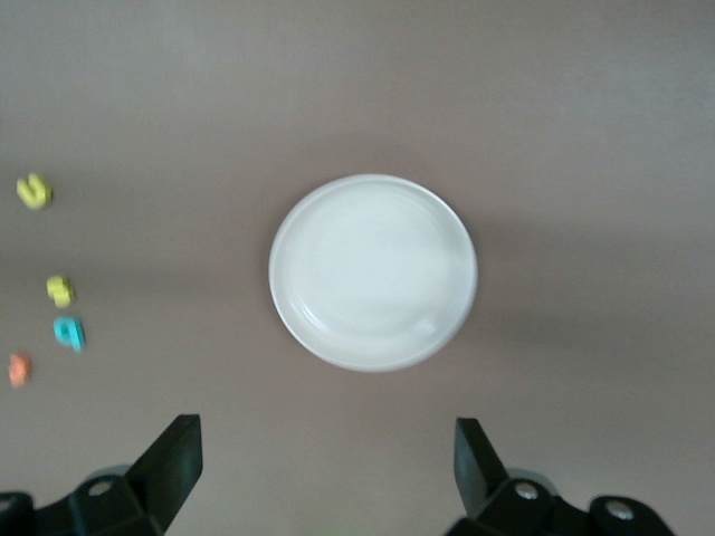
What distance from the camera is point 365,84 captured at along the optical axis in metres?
0.39

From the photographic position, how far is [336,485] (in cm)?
52.8

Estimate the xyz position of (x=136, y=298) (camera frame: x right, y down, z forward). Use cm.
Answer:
(-23.6, 3.1, 45.5)

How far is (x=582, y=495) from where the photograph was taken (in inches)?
20.66

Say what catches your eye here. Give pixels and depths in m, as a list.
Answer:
- beige plate (373, 271): 0.437 m

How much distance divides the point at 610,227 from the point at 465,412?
0.25 meters

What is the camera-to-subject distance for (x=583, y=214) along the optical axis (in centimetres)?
42.0

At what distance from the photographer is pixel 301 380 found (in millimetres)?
483

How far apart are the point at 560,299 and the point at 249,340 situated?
1.087 ft

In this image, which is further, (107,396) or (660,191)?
(107,396)

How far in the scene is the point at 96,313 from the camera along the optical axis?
46.1 cm

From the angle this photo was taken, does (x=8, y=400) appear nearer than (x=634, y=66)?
No

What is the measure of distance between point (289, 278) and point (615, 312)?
1.116 ft

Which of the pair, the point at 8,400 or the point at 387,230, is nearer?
the point at 387,230

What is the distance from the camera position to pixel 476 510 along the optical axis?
119mm

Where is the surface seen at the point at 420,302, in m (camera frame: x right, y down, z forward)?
(0.062, 0.033, 0.446)

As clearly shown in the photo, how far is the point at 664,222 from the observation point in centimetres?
42.1

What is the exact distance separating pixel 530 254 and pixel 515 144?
0.11 meters
